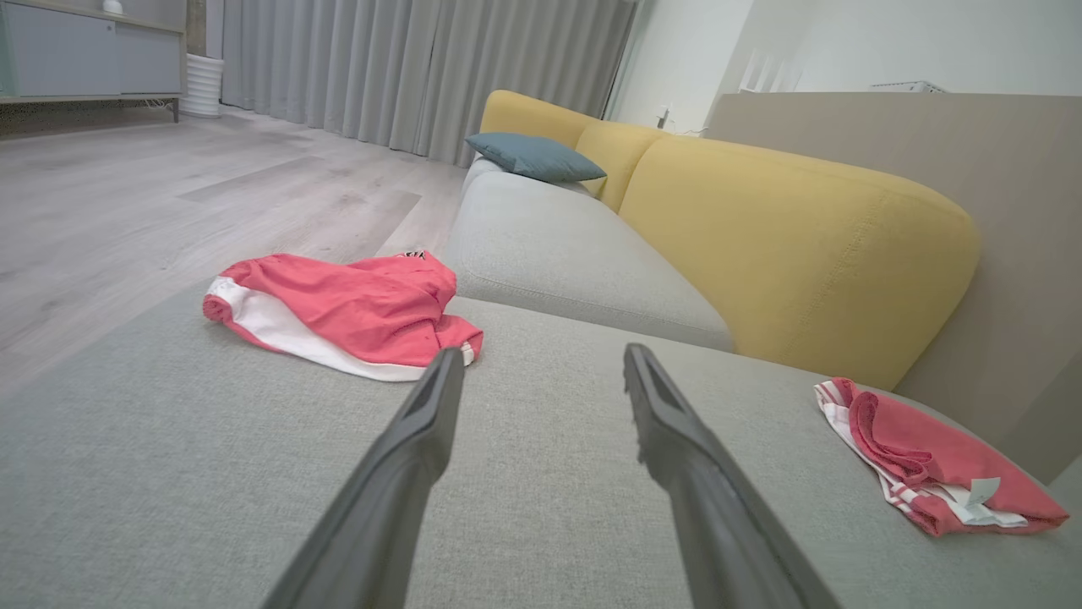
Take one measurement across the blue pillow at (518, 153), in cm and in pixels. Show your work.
True span ~ 64.7 cm
Endpoints: (465, 141), (605, 173)
Span in pixels = sqrt((605 - 465)**2 + (173 - 141)**2) = 144 px
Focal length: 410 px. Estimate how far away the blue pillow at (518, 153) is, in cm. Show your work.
Distance = focal length * true span / span in pixels = 410 * 64.7 / 144 = 184.2 cm
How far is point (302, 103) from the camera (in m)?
3.25
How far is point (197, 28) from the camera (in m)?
2.47
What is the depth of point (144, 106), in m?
2.42
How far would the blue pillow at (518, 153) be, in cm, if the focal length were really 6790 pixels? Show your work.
Distance = focal length * true span / span in pixels = 6790 * 64.7 / 144 = 3050.8 cm
